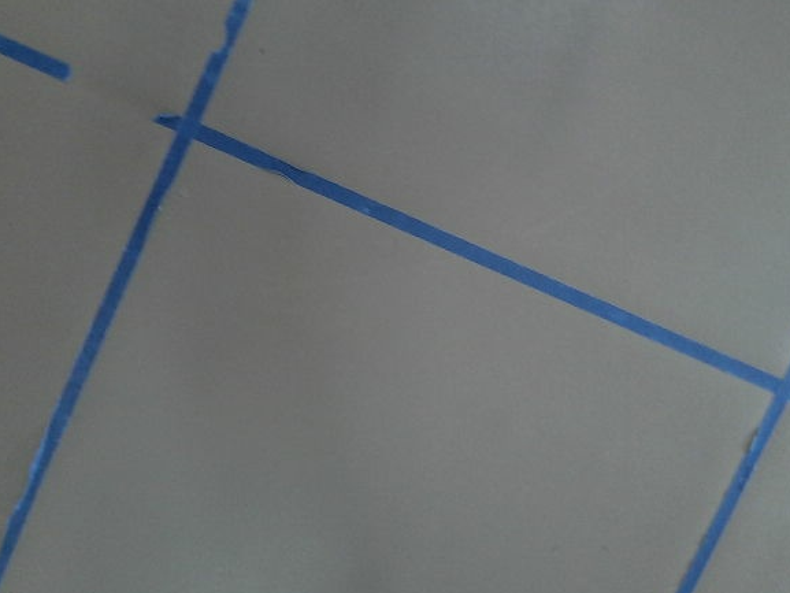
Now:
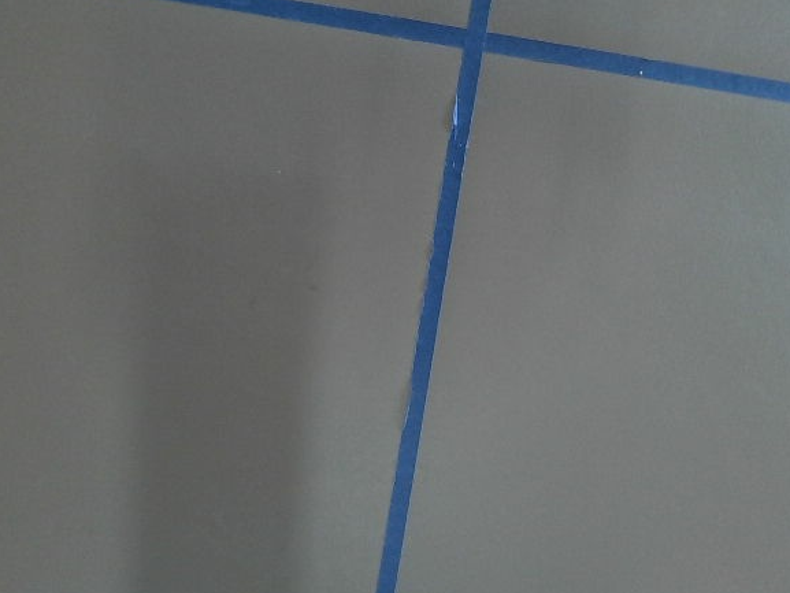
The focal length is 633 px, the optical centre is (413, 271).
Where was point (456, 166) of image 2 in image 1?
[743, 481]
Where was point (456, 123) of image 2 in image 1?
[753, 449]
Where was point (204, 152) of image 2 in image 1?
[555, 425]
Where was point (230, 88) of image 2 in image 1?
[590, 380]
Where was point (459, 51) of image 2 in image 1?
[772, 395]
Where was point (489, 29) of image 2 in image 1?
out of view
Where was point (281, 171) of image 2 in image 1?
[609, 454]
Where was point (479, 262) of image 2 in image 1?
[737, 557]
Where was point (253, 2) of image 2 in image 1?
[629, 319]
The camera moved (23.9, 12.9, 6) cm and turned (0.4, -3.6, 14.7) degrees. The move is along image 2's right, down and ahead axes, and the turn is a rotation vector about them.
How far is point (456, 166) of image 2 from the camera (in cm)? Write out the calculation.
In image 1: (743, 481)
Lens distortion: small
Corrected for the turn = (743, 481) rotated by (-0.4, 3.6, -14.7) degrees = (841, 394)
Parallax in x = 841 - 456 = 385 px
Pixels from centre = 841 - 413 = 428 px
Depth = (focal length · move right - pixels from centre · move ahead) / parallax = (633 · 23.9 - 428 · 6) / 385 = (15128.7 - 2568) / 385 = 12560.7 / 385 = 32.6 cm
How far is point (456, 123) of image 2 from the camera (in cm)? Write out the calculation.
In image 1: (753, 449)
Lens distortion: small
Corrected for the turn = (753, 449) rotated by (-0.4, 3.6, -14.7) degrees = (843, 360)
Parallax in x = 843 - 456 = 387 px
Pixels from centre = 843 - 413 = 430 px
Depth = (focal length · move right - pixels from centre · move ahead) / parallax = (633 · 23.9 - 430 · 6) / 387 = (15128.7 - 2580) / 387 = 12548.7 / 387 = 32.4 cm
